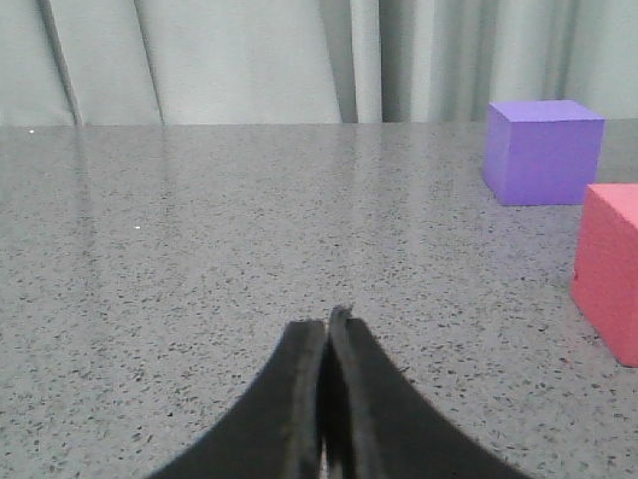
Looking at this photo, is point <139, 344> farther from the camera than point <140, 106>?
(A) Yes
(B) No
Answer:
B
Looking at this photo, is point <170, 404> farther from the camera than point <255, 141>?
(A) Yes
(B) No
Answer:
B
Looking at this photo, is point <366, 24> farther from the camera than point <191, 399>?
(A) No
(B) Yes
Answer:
B
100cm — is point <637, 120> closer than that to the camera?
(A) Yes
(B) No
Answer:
A
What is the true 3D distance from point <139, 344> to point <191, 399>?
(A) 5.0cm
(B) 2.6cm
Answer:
A
